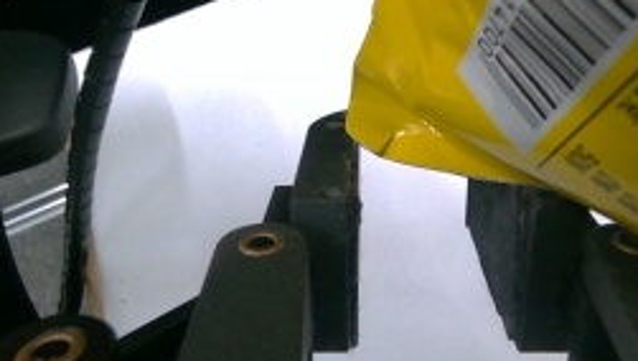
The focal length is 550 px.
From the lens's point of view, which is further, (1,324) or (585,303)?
(1,324)

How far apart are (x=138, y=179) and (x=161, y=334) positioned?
0.232 metres

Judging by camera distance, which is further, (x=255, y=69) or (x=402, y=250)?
(x=255, y=69)

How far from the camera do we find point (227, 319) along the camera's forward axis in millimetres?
62

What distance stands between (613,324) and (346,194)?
3.8cm

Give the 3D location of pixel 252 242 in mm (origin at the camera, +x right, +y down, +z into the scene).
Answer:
(-9, 8, 76)

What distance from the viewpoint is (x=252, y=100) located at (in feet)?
1.029

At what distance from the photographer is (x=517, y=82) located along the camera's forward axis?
6.2 cm

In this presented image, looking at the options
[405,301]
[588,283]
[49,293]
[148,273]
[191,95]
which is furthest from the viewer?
[49,293]

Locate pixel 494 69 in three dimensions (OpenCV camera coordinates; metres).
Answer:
(0.021, -0.013, 0.064)

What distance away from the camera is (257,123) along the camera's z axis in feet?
0.990

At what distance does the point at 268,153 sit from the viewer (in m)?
0.287

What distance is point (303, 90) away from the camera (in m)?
0.312

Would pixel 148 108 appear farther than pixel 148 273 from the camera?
Yes

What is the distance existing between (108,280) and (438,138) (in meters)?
0.217

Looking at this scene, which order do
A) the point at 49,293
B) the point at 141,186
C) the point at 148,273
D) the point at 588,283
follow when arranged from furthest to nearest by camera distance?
the point at 49,293 > the point at 141,186 > the point at 148,273 > the point at 588,283

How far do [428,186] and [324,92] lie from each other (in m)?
0.088

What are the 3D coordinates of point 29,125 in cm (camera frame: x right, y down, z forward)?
(-11.7, -2.3, 23.5)

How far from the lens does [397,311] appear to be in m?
0.221

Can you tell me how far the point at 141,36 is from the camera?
1.219 ft

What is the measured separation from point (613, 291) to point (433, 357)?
0.502ft

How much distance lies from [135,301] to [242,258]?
19.5cm

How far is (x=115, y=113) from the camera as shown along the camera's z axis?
0.331 metres
